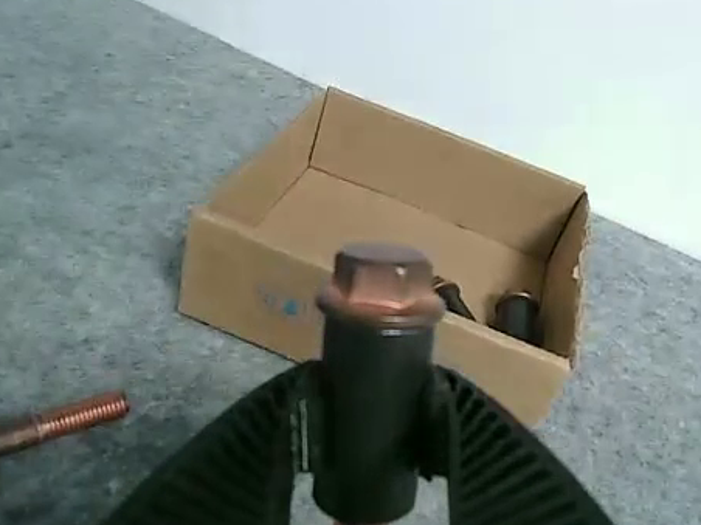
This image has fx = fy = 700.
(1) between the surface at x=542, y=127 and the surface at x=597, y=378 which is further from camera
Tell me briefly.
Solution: The surface at x=542, y=127 is more distant.
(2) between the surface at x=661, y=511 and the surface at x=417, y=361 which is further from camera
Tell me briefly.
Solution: The surface at x=661, y=511 is more distant.
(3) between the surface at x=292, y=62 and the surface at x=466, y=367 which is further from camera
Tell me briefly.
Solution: The surface at x=292, y=62 is more distant.
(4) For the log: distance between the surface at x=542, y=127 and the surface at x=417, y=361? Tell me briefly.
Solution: Looks like 14.2 inches.
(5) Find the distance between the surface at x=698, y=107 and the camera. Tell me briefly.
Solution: I'd say 15.5 inches.
